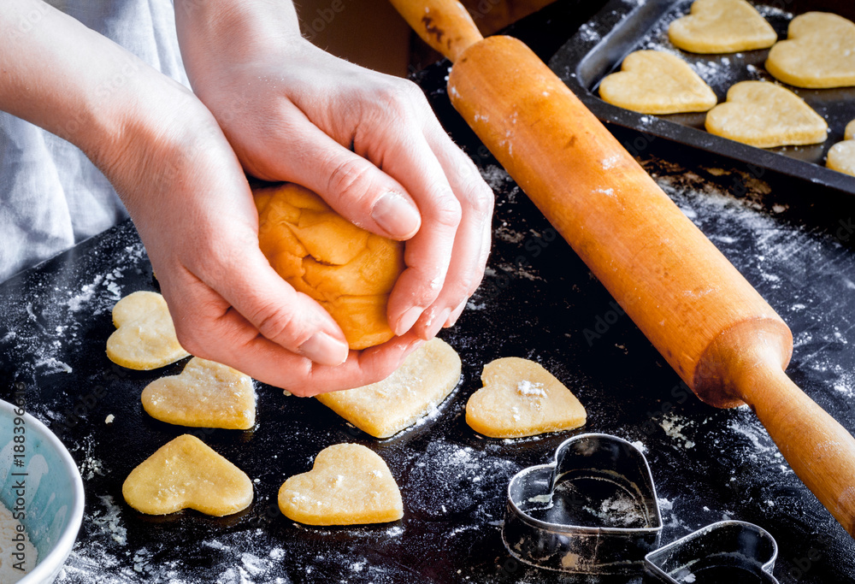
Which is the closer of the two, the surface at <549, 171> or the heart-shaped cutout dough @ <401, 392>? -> heart-shaped cutout dough @ <401, 392>
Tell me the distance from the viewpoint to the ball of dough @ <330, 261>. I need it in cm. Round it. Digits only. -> 43
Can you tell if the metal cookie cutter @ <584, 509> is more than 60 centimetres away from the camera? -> No
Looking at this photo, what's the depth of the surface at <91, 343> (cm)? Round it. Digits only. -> 50
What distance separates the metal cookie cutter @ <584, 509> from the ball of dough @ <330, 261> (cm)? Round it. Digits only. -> 15
